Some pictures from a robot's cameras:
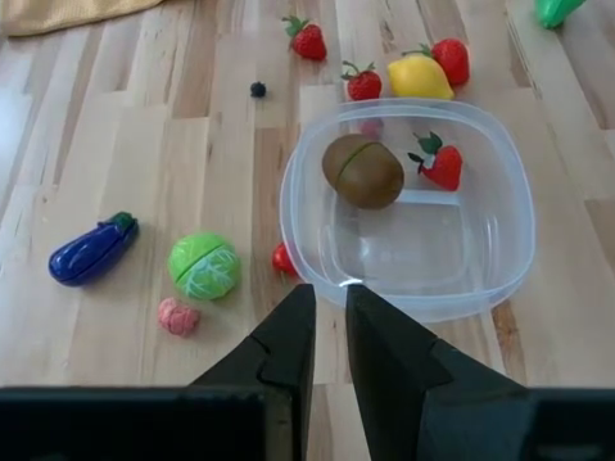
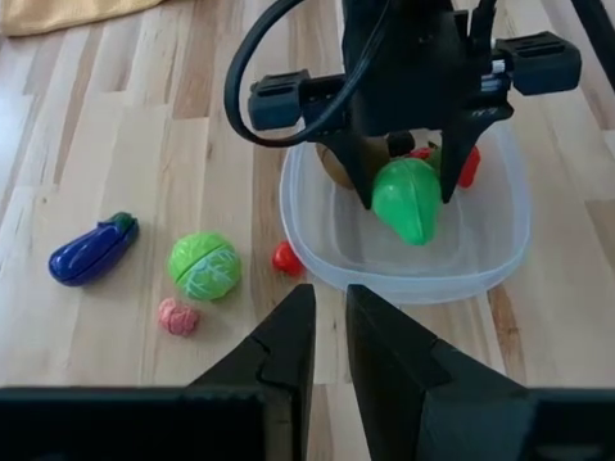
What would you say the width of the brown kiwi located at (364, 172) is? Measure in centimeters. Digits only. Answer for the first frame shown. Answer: 6.8
